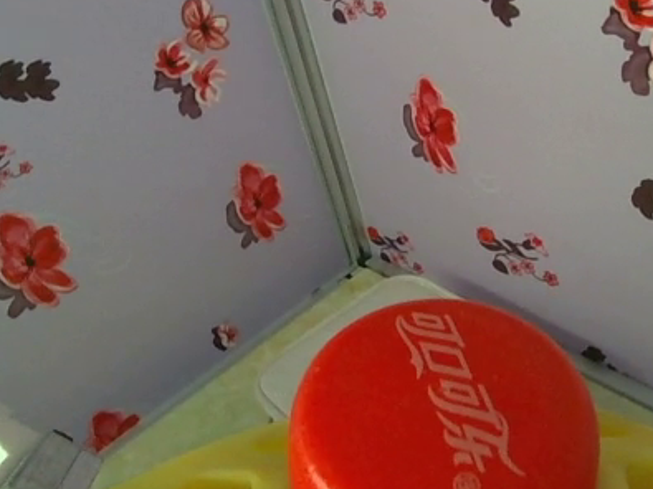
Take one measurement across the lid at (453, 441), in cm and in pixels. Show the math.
Physical size ≈ 3.1 cm
Edge pixels: (290, 441), (597, 441)
Size in pixels = 597 − 290 = 307 px
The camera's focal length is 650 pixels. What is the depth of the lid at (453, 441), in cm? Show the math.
Depth = focal length × physical size ÷ size in pixels = 650 × 3.1 ÷ 307 = 6.6 cm
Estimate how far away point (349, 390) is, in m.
0.069
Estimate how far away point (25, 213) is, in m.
0.670
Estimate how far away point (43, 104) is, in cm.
65.7
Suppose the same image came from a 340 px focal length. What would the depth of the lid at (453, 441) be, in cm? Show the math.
Depth = focal length × physical size ÷ size in pixels = 340 × 3.1 ÷ 307 = 3.4 cm
